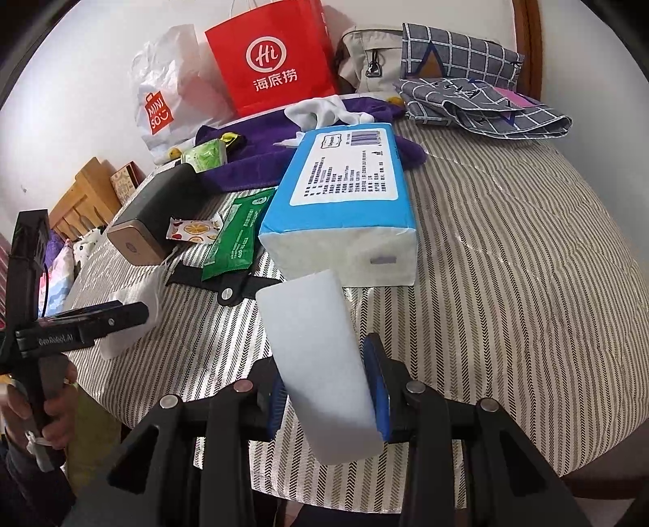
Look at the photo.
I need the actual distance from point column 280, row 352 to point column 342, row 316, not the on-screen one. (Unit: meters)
0.027 m

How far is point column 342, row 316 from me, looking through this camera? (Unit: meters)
0.093 m

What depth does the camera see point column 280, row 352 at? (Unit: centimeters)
9.1 cm

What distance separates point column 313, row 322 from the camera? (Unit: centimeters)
9.2 cm

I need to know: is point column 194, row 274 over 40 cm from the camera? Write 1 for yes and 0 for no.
0

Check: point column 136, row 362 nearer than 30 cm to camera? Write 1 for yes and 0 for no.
1

